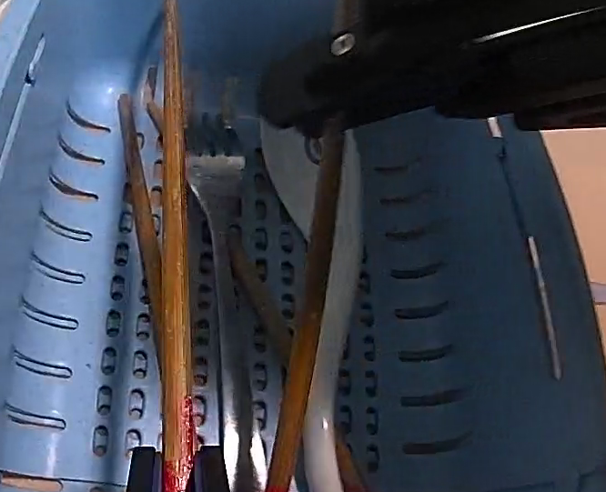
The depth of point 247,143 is 9.3 inches.
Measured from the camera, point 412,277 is 8.9 inches away.
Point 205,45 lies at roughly 9.0 inches from the camera.
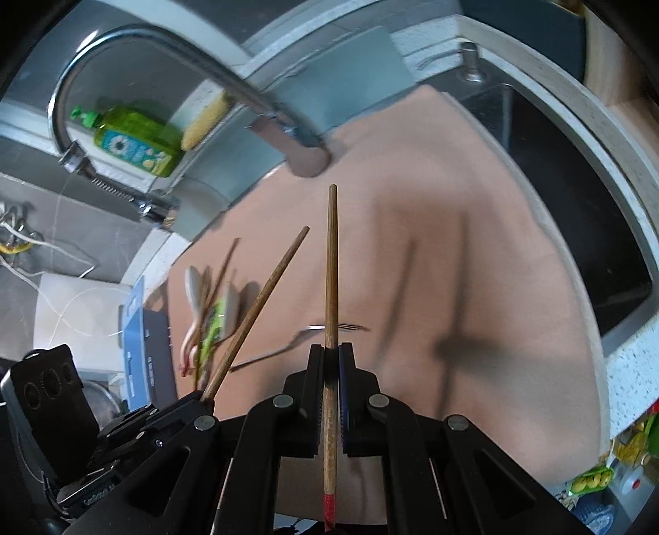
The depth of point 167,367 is 14.7 inches.
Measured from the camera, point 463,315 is 6.5 inches away.
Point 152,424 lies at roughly 4.2 inches from the camera.
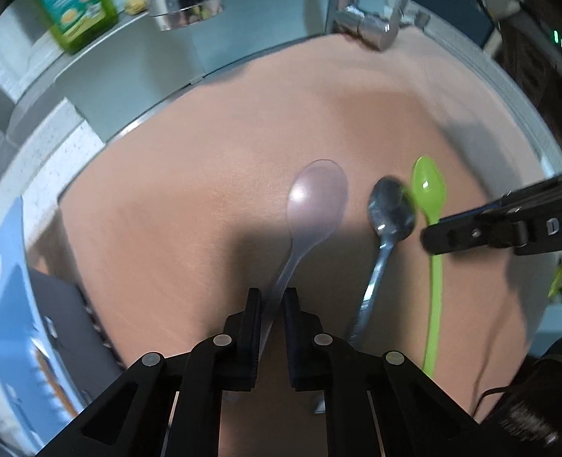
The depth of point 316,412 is 4.3 inches.
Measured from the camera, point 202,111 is 6.4 inches away.
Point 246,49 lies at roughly 8.5 inches from the camera.
